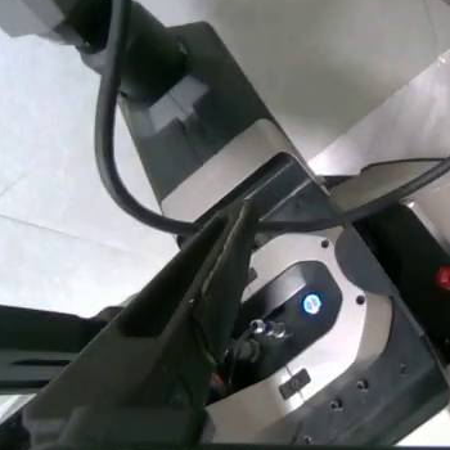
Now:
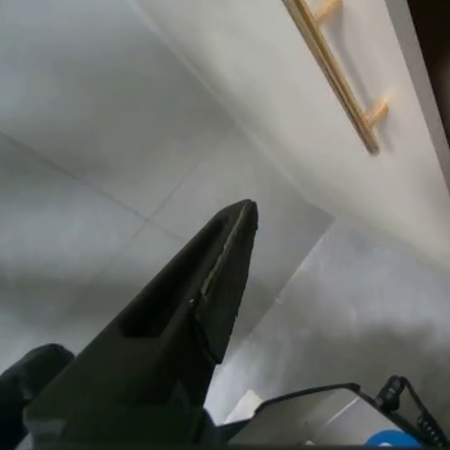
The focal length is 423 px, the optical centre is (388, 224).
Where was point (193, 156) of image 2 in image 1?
out of view
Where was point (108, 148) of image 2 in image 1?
out of view
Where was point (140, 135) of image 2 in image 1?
out of view
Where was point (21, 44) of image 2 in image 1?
out of view
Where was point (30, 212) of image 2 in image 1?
out of view
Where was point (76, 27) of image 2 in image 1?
out of view
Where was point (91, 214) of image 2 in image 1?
out of view
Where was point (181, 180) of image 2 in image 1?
out of view
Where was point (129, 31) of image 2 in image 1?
out of view
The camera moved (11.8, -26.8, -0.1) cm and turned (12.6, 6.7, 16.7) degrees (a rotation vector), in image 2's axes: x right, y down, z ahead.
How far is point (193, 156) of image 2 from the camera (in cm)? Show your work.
In image 1: out of view, so can't triangulate
Depth ≈ 61.8 cm
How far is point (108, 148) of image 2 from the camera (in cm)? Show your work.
In image 1: out of view, so can't triangulate
Depth ≈ 53.1 cm
